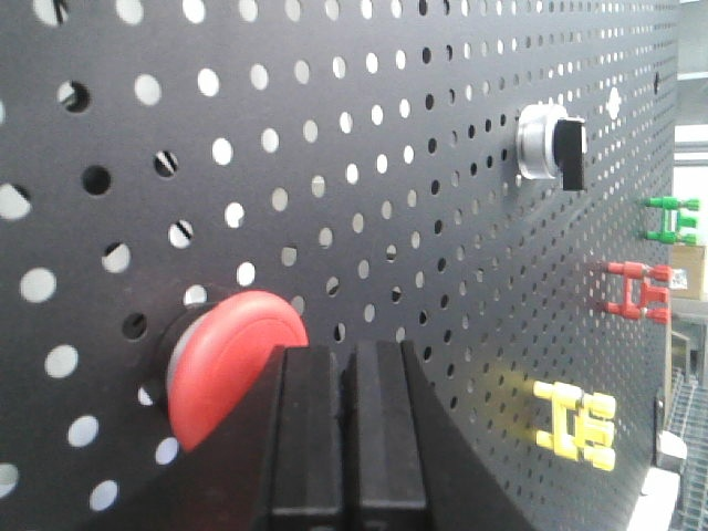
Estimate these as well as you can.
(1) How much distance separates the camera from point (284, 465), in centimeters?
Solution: It's 7.7 centimeters away.
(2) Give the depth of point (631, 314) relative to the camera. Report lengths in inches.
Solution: I'd say 16.2 inches.
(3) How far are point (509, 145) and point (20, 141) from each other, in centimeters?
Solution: Approximately 20.7 centimeters.
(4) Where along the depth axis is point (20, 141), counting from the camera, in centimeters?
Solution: I'd estimate 10.0 centimeters.
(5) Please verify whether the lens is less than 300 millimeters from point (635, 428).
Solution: No
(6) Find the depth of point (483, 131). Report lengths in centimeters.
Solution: I'd say 23.1 centimeters.
